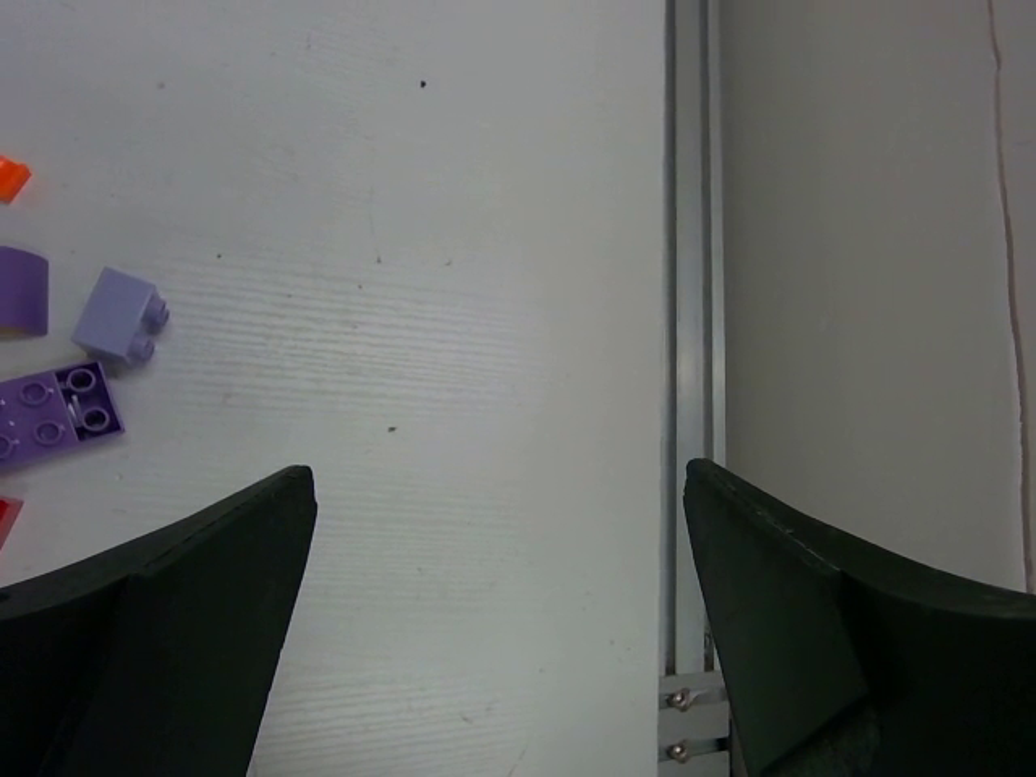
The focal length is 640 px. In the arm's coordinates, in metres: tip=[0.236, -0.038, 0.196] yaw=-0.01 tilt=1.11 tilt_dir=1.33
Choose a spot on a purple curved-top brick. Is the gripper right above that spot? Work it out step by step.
Purple curved-top brick: pixel (23, 271)
Where the gripper would land: (360, 496)
Error right in the picture ≈ -0.139 m
Error up in the picture ≈ 0.088 m
Picture right, in the arm's axes = (cos(yaw), sin(yaw)) = (cos(-0.01), sin(-0.01)) = (1.000, -0.010)
Picture up, in the arm's axes = (-sin(yaw), cos(yaw)) = (0.010, 1.000)
Move = error right × picture right + error up × picture up = -0.139 × (1.000, -0.010) + 0.088 × (0.010, 1.000) = (-0.138, 0.089) m
Goal = tip + move = (0.236, -0.038) + (-0.138, 0.089) = (0.098, 0.051) m
Distance to move = √((-0.138)² + 0.089²) = 0.164 m
Lined up (within 0.02 m)? 0.164 ≥ 0.02, so no
